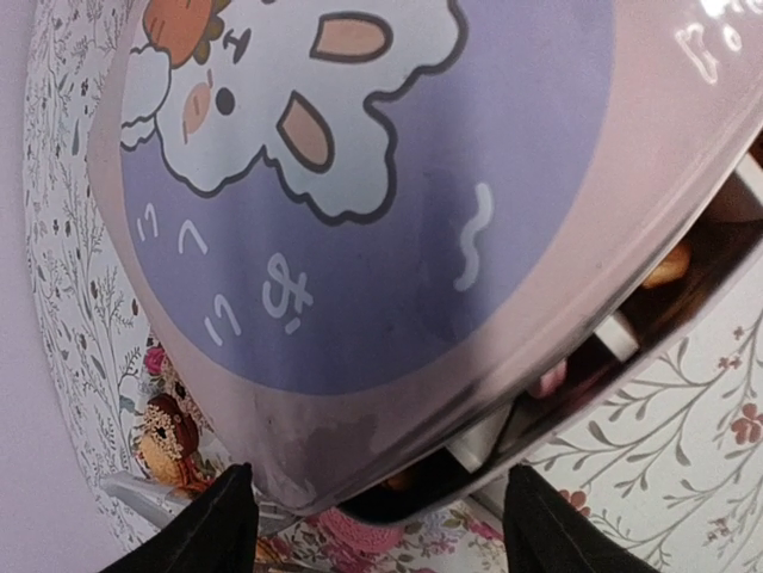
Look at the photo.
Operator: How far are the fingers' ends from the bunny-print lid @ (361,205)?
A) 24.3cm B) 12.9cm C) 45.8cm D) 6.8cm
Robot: D
